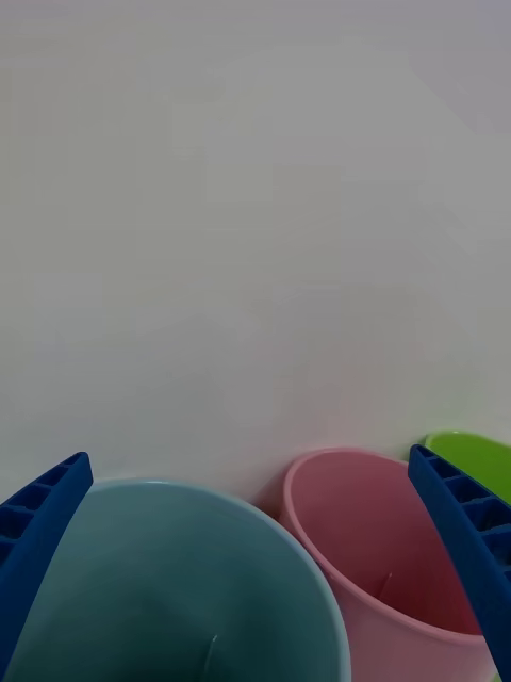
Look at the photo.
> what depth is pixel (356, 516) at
35.0 cm
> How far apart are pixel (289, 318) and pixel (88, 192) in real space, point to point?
13.5 cm
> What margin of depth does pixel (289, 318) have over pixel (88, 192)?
8.4 cm
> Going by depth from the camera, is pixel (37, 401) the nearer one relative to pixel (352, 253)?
yes
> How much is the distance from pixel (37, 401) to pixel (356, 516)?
26.8 cm
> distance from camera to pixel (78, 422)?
21.8 cm
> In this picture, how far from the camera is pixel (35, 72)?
15.7 cm
